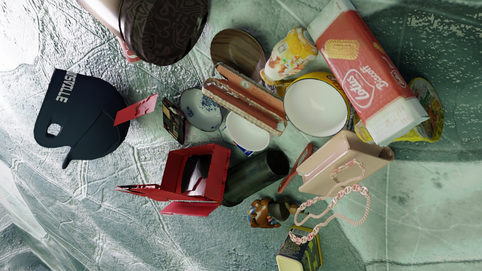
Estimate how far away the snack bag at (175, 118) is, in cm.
86.1
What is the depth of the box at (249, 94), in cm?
66.7
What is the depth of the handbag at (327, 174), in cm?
62.5
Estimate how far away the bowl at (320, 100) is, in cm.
61.1
